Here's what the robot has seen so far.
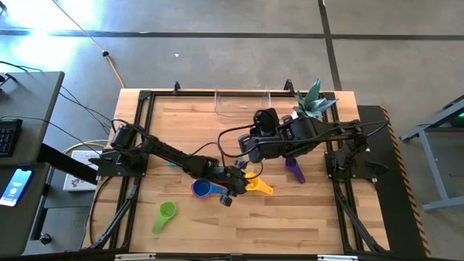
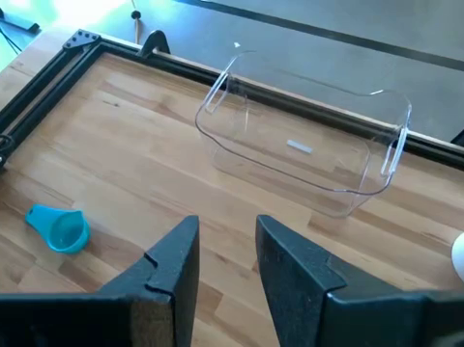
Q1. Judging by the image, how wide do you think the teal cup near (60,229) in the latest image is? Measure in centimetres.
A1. roughly 6.2 cm

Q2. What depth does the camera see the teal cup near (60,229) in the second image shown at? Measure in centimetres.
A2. roughly 47.2 cm

